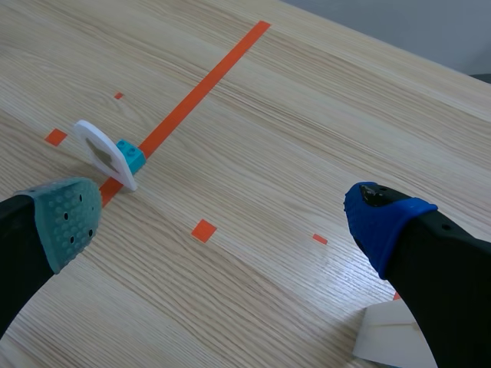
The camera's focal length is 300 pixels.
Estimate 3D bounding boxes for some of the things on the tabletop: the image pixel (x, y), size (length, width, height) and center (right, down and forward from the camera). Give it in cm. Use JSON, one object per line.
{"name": "white plastic plate", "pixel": [103, 153], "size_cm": [5.6, 1.7, 8.0], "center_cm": [-13.4, -2.3, 29.8]}

